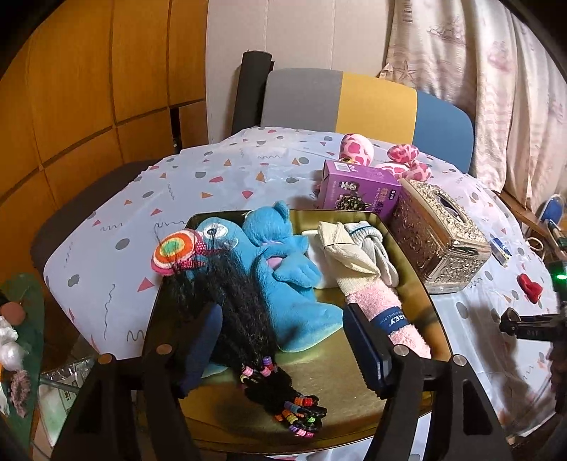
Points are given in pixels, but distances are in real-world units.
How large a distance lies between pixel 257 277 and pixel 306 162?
1.487 ft

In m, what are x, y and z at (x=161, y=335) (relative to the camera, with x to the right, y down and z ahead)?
(-0.109, 0.081, 0.165)

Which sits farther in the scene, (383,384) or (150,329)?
(150,329)

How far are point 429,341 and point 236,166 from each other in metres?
0.544

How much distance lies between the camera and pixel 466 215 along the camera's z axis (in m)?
0.245

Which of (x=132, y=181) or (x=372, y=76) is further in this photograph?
(x=372, y=76)

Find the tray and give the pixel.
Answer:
(354,376)

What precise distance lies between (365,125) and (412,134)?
0.759 feet

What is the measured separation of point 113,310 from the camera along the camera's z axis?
0.714 ft

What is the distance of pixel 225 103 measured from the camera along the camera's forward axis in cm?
117.6

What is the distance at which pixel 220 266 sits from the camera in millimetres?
167

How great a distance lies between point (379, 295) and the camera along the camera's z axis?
0.693 feet

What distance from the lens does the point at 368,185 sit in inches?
11.40

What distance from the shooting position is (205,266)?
0.554ft

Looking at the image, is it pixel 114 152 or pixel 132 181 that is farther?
pixel 114 152

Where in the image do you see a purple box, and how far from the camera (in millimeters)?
(358, 189), 295 millimeters

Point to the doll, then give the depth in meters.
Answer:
[226,283], 0.156 meters

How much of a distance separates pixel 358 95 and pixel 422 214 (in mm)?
860

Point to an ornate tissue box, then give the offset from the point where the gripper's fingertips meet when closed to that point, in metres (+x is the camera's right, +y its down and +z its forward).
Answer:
(442,233), offset (0.197, -0.051, 0.081)

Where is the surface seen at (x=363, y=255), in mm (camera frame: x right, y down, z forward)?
(90, 9, 227)

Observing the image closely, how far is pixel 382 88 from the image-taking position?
0.735 meters
